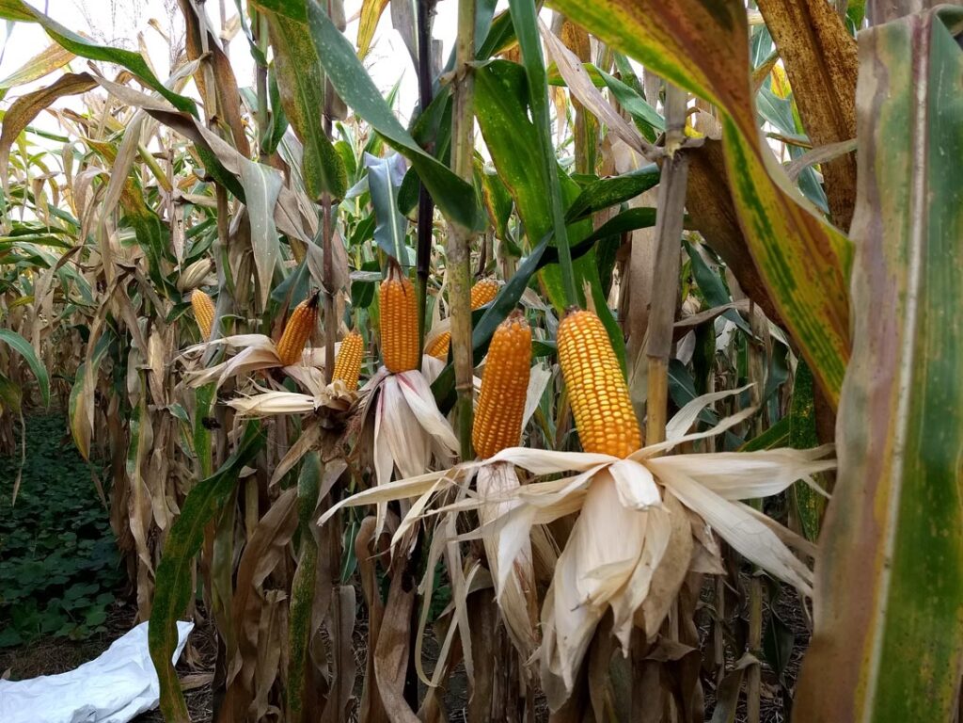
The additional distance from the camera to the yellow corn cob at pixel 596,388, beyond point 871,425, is 0.150 metres.
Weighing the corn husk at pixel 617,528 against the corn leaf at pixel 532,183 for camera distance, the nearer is the corn husk.
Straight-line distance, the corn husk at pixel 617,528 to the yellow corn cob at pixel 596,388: 0.148 metres.
